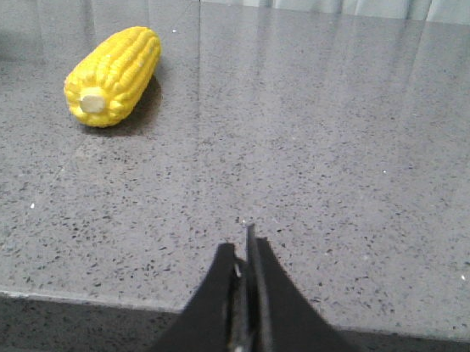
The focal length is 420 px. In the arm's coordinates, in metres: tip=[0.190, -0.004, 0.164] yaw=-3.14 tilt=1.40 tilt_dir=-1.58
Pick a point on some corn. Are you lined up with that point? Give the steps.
Corn: pixel (106, 84)
Going straight down, the gripper lands: below the image
Error right in the image ≈ -0.091 m
Error up in the image ≈ 0.184 m
Image right, in the arm's axes = (cos(yaw), sin(yaw)) = (cos(-3.14), sin(-3.14)) = (-1.000, -0.002)
Image up, in the arm's axes = (-sin(yaw), cos(yaw)) = (0.002, -1.000)
Move = error right · image right + error up · image up = -0.091 · (-1.000, -0.002) + 0.184 · (0.002, -1.000) = (0.091, -0.184) m
Target = tip + move = (0.190, -0.004) + (0.091, -0.184) = (0.281, -0.188) m
Length of the move = √(0.091² + (-0.184)²) = 0.205 m
Lined up (within 0.02 m)? 0.205 ≥ 0.02, so no
